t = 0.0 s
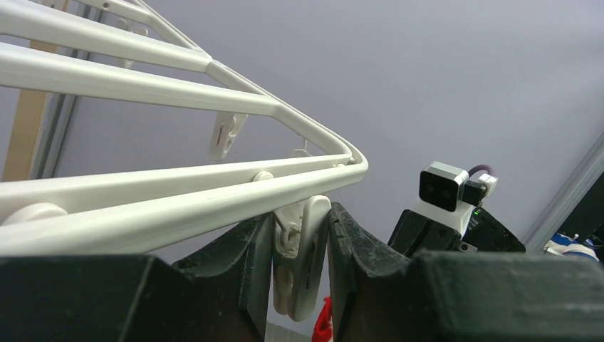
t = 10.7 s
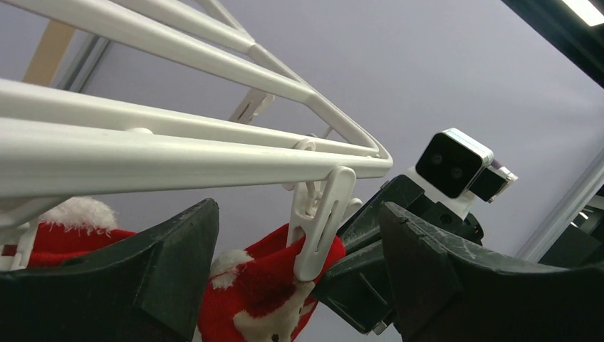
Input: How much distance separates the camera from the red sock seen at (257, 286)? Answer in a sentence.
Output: The red sock seen at (257, 286) sits about 15.8 cm away.
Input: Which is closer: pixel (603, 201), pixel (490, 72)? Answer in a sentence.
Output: Pixel (490, 72) is closest.
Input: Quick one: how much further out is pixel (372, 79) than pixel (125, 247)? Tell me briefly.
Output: Roughly 55.1 cm.
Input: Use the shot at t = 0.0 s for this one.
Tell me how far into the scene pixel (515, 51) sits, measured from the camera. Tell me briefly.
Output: Approximately 60.2 cm.
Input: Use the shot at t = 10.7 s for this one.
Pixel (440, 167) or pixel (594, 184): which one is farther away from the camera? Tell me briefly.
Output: Looks like pixel (594, 184).
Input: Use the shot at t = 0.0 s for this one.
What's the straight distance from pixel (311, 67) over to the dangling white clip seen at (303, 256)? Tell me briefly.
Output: Looks like 52.8 cm.
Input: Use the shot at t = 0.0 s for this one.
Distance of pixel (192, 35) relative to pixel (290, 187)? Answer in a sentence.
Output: It's about 55.9 cm.
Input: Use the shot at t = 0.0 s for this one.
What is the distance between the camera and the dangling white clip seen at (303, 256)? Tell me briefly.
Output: Estimated at 12.7 cm.
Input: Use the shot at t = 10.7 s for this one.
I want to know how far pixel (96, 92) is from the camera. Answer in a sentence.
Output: The camera is 59.9 cm from pixel (96, 92).
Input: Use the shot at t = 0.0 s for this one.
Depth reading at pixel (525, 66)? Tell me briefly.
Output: 61.0 cm, roughly.
